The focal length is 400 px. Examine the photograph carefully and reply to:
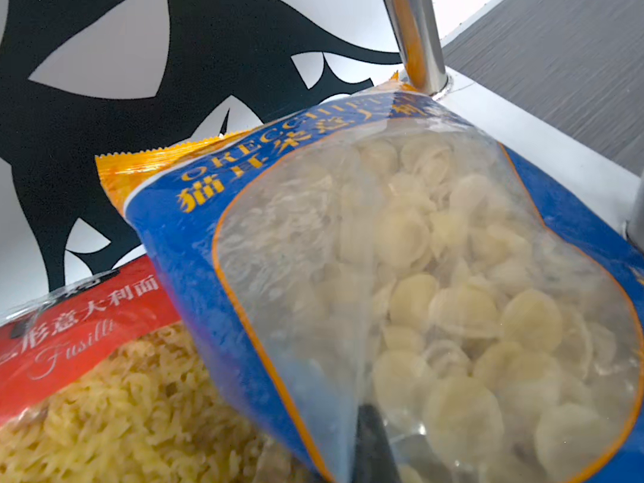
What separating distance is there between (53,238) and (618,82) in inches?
18.83

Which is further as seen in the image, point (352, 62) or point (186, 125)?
point (352, 62)

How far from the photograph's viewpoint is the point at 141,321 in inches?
6.70

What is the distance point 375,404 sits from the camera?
0.095 metres

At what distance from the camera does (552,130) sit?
0.662ft

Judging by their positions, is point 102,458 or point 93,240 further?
point 93,240

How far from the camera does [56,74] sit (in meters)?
0.301

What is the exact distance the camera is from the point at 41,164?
1.083 ft

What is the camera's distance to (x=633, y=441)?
0.086 metres

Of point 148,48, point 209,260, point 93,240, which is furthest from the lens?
point 93,240

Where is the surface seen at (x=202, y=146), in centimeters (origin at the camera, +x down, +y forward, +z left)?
(-4.1, 18.1, 5.4)

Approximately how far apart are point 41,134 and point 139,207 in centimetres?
23.6

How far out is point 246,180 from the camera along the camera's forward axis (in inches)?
5.76

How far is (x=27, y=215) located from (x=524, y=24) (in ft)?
1.541

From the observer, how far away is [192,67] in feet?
1.109

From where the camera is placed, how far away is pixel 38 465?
0.145 m

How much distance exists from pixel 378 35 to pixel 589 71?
7.77 inches

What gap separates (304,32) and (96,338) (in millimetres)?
304

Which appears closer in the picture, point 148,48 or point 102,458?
point 102,458

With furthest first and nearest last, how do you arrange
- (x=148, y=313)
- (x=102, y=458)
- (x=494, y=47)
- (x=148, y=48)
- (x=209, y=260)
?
(x=494, y=47) > (x=148, y=48) > (x=148, y=313) > (x=102, y=458) > (x=209, y=260)

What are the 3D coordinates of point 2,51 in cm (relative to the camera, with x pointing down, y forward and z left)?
(-12.5, 28.0, 22.1)

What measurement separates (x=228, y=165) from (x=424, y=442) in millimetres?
113

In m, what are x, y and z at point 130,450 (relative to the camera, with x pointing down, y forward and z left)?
(0.066, 0.147, 0.065)
